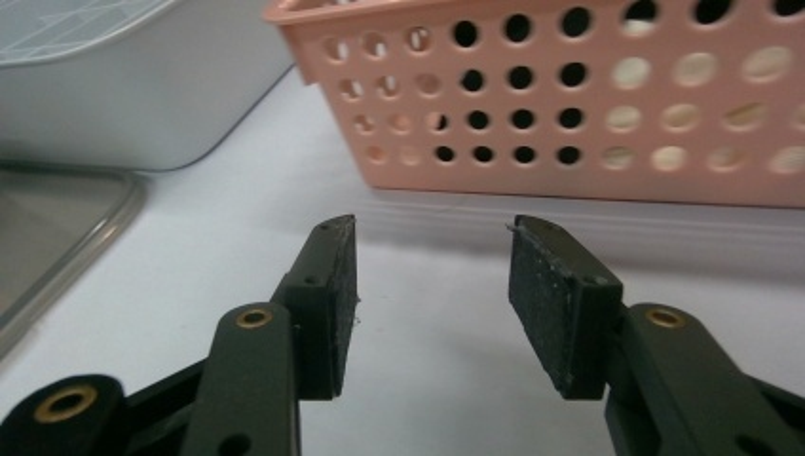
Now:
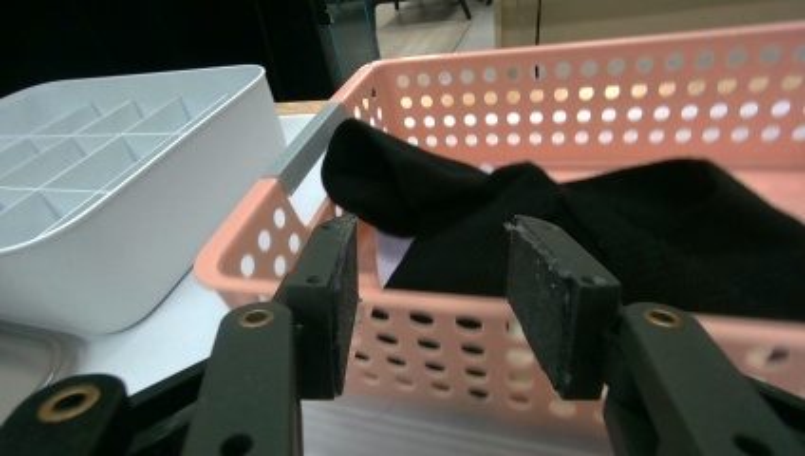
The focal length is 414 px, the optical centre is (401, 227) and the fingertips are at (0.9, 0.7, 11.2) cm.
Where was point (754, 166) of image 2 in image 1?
out of view
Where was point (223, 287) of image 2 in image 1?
[288, 20]
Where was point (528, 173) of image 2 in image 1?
out of view
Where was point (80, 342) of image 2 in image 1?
[145, 177]
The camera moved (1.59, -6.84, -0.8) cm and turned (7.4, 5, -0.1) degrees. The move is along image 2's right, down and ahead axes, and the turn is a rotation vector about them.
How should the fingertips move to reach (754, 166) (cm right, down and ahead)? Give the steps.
Match in image 1: out of view, so can't triangulate
Depth ≈ 25.6 cm
Right of the camera ≈ 22.1 cm
Down from the camera ≈ -3.8 cm
From the fingertips = (right, down, depth) - fingertips = (22.1, -3.8, 25.6) - (0.9, 0.7, 11.2) = (21.2, -4.5, 14.4) cm
Is that point where the fingertips would close? no
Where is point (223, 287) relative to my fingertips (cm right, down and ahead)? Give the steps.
Match in image 1: (288, 20)
Lens distortion: small
Corrected for the turn = (288, 20) rotated by (-7.4, -5, 0.1) degrees = (256, 78)
Parallax in y = 78 - 287 = -209 px
Pixels from centre = 78 - 227 = -149 px
Depth = (focal length × move down - pixels from centre × move ahead) / parallax = (414 × (-6.84) - (-149) × (-0.8)) / (-209) = (-2831.76 - 119.2) / (-209) = -2950.96 / (-209) = 14.1 cm
Right of the camera = (x - centre x) × depth / focal length = (223 - 401) × 14.1 / 414 = -6.1 cm
Down from the camera = (y - centre y) × depth / focal length = (287 - 227) × 14.1 / 414 = 2.0 cm
From the fingertips = (right, down, depth) - fingertips = (-6.1, 2.0, 14.1) - (0.9, 0.7, 11.2) = (-7.0, 1.3, 2.9) cm
Is that point where the fingertips would close? no
